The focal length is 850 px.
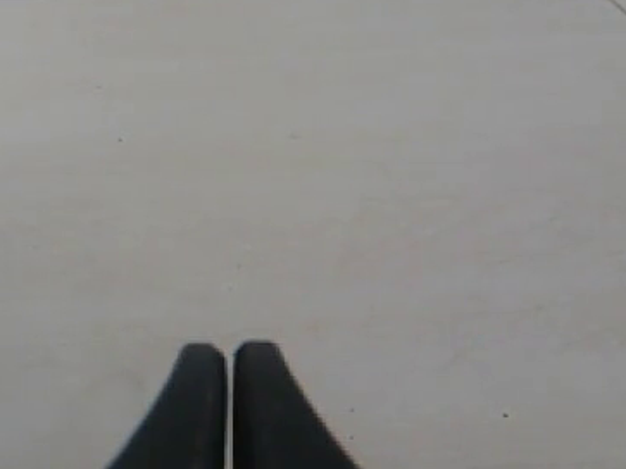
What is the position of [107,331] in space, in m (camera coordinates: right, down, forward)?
(-0.089, 0.043, 0.369)

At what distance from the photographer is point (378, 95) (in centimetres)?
54.1

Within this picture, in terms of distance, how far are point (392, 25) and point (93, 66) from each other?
22.0 cm

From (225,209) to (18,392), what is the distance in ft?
0.48

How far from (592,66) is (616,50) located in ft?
0.11

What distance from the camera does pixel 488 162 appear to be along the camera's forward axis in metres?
0.49

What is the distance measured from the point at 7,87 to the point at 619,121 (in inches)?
15.02

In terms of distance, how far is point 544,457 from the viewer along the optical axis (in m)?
0.33

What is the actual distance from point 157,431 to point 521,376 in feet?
0.96

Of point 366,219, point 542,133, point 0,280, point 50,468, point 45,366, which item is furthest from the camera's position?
point 542,133

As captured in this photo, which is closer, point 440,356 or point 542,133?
point 440,356

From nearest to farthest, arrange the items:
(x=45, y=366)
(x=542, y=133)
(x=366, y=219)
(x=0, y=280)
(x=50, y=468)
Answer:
(x=50, y=468)
(x=45, y=366)
(x=0, y=280)
(x=366, y=219)
(x=542, y=133)

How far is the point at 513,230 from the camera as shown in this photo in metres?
0.44

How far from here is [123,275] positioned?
15.66 inches

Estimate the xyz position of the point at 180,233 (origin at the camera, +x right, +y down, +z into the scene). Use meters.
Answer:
(-0.067, 0.000, 0.424)

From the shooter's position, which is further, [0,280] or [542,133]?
[542,133]

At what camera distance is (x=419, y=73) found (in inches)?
22.38

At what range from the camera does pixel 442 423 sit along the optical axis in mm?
341

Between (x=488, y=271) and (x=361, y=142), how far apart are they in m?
0.12

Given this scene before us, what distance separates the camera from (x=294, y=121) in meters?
0.51

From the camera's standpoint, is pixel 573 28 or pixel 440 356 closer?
pixel 440 356

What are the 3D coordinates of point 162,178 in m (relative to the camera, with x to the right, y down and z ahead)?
(-0.082, -0.031, 0.460)

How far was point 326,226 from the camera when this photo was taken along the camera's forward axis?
17.07 inches
